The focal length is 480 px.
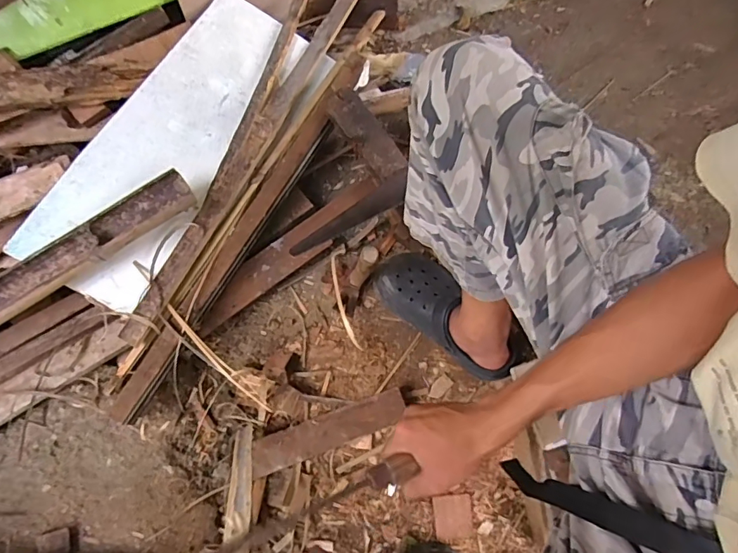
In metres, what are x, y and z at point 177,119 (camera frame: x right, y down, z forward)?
(-0.342, -0.280, 0.859)

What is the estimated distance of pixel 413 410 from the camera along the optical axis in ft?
1.613

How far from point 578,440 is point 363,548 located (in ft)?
1.538

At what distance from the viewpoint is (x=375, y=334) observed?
85.1cm

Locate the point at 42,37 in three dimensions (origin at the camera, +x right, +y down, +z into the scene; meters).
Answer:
(-0.593, -0.435, 0.872)

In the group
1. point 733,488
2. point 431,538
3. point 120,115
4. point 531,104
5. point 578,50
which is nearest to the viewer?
point 733,488

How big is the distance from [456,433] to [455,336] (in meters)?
0.310

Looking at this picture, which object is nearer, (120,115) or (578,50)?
(120,115)

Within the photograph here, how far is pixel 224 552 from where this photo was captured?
42.2cm

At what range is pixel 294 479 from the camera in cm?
78.2

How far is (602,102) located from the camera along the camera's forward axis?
1.016m

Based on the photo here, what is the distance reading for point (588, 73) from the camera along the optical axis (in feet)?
3.359

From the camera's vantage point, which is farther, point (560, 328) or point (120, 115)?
point (120, 115)

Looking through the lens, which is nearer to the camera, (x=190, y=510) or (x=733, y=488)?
(x=733, y=488)

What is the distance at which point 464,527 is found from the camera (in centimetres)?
78.0

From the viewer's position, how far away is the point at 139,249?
80.1 centimetres

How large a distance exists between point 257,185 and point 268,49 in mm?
281

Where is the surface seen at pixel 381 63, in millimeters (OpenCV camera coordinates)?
(23, -414, 932)

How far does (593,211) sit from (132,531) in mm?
817

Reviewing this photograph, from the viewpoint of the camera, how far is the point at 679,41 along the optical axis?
1.046 meters

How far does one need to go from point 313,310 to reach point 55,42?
0.689 meters

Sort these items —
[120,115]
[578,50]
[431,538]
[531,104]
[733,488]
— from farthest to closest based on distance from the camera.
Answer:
[578,50] > [120,115] > [431,538] > [531,104] > [733,488]

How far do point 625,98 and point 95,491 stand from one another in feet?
4.084
